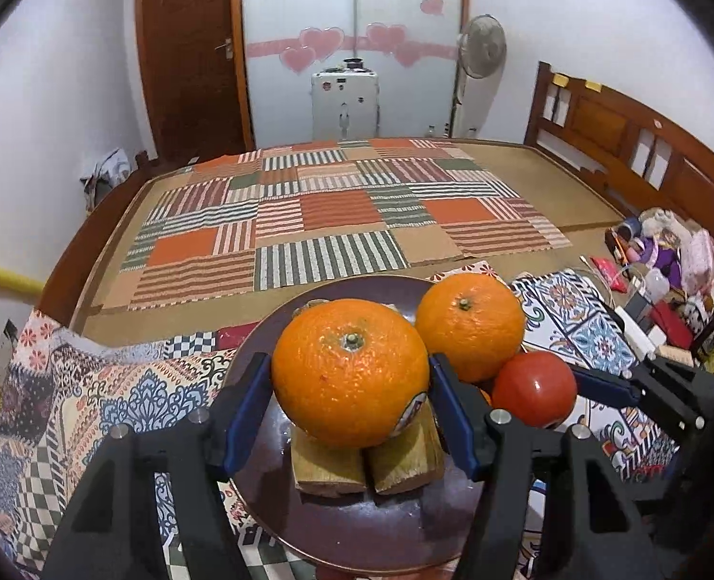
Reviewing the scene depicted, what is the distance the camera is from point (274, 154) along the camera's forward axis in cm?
98.2

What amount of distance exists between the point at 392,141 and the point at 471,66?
0.797 meters

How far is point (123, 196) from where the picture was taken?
28.13 inches

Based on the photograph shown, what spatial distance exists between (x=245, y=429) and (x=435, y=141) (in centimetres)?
133.2

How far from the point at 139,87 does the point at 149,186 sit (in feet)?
5.667

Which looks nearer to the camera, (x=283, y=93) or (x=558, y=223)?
(x=558, y=223)

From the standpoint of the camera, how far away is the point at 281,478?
12.9cm

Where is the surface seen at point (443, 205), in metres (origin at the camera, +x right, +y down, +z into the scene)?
(0.226, -0.218, 0.723)

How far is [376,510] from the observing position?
0.120 meters

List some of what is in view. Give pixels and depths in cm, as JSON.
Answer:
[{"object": "dark plate", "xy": [275, 496], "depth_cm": 11.9}]

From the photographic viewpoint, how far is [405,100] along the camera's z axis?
1.722 metres

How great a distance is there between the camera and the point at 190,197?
0.766 metres

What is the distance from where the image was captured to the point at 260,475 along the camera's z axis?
126 millimetres

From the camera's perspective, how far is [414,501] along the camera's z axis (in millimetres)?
124

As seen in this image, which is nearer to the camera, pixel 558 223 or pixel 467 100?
pixel 558 223

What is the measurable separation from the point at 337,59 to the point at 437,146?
103.2 cm

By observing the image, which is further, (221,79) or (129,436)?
(221,79)

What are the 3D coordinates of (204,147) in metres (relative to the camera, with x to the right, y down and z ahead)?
(-1.322, -1.231, 2.072)
